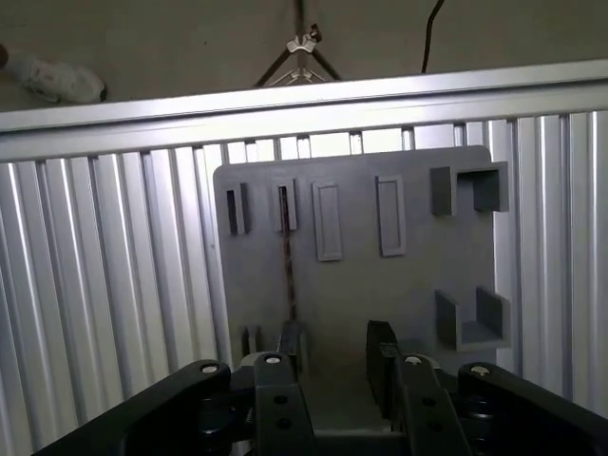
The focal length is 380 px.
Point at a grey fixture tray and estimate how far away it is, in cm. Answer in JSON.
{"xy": [385, 249], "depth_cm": 27.5}
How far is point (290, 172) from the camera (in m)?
0.274
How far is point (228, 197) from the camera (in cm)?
26.0
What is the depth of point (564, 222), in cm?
28.9
